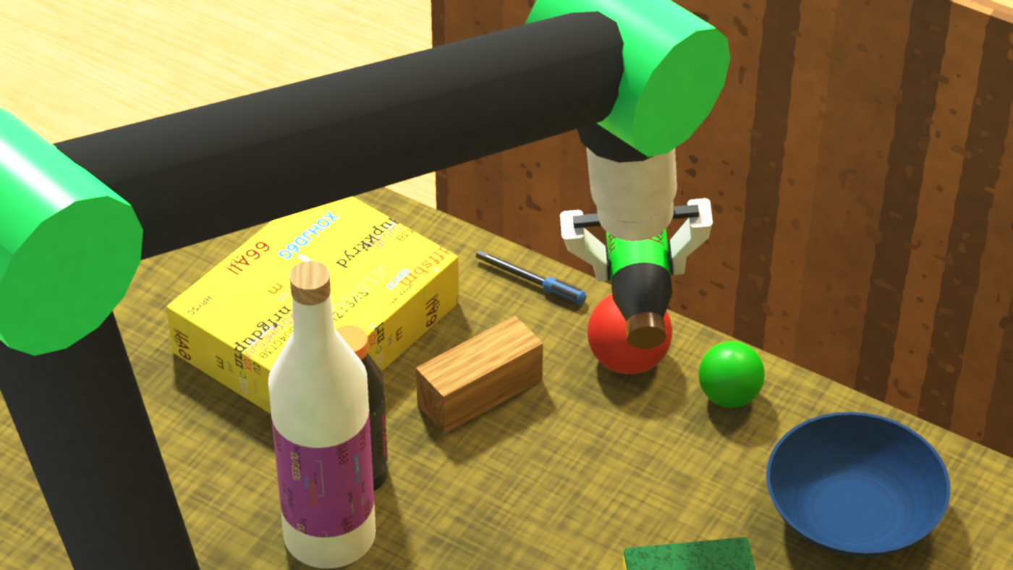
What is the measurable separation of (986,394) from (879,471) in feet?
1.775

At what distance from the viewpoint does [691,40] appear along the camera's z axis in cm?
168.1

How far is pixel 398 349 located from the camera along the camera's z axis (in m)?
2.176

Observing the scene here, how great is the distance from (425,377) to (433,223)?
0.791 ft

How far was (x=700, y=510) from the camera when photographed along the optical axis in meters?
2.063

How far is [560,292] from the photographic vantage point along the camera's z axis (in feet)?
7.293

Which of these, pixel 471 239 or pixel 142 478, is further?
pixel 471 239

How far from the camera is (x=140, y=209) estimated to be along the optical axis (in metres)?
1.389

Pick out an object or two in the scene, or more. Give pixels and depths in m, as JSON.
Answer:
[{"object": "box", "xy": [366, 293], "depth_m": 2.155}, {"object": "bowl", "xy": [857, 484], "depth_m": 2.077}]

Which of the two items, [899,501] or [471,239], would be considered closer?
[899,501]

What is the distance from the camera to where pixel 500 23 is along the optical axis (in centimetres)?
263.4

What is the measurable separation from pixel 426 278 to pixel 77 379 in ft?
2.508

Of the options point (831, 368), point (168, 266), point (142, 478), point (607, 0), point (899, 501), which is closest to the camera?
point (142, 478)

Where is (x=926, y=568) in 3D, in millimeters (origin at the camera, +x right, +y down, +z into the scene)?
(341, 231, 2020)

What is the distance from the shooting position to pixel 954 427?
8.682 ft

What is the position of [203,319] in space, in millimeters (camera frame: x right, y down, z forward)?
(-260, 30, 2133)

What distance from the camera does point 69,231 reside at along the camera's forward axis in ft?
4.350

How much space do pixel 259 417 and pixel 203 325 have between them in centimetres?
9.3
